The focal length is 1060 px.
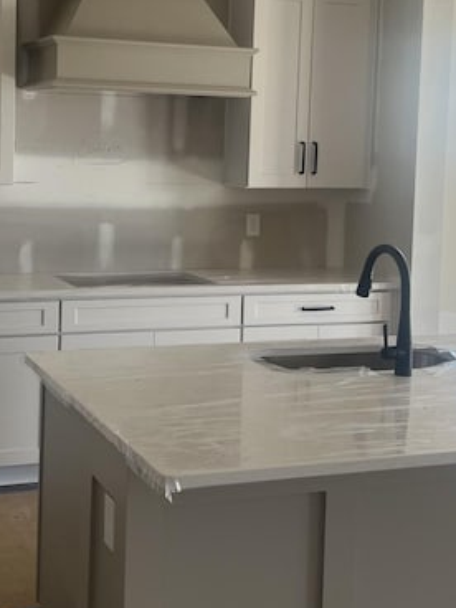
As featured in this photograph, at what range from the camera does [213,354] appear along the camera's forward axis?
318 centimetres

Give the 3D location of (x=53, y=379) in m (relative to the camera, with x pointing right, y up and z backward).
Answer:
(-0.46, -0.19, -2.77)

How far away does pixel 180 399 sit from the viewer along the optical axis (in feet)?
8.59

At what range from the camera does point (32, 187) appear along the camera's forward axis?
4.95 m

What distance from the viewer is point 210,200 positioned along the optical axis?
17.5 ft

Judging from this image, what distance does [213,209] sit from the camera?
5343mm

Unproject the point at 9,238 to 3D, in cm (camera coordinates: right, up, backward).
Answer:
(-103, 31, -494)

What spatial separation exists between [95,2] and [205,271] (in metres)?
1.49

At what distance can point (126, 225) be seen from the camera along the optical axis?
5167 mm

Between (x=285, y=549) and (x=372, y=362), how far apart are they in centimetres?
91

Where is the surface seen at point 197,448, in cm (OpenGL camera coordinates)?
(-6, -29, -221)

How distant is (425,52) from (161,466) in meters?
3.40

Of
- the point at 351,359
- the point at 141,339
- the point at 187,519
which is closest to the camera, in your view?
the point at 187,519

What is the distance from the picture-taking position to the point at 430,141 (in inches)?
198

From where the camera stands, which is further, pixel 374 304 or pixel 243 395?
pixel 374 304

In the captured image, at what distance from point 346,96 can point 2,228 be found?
1.80 meters

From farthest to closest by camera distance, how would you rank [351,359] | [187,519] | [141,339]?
[141,339] > [351,359] > [187,519]

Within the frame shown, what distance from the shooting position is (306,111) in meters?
5.11

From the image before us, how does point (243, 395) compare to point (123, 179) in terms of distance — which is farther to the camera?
point (123, 179)

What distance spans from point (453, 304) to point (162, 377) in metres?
2.93

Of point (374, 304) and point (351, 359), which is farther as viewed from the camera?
point (374, 304)

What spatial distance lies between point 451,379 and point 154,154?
2.57 m

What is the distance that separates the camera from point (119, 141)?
16.7ft
